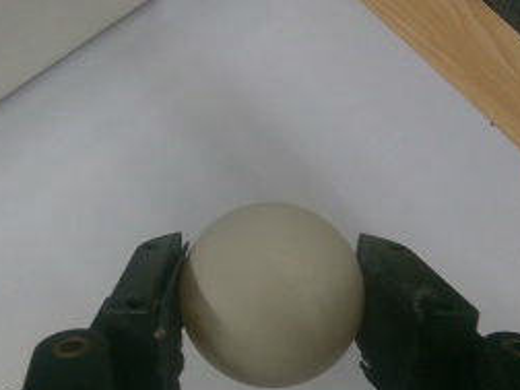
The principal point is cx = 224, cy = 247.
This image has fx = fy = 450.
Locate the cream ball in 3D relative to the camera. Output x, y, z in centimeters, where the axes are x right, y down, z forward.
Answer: (0.9, 0.9, 8.8)
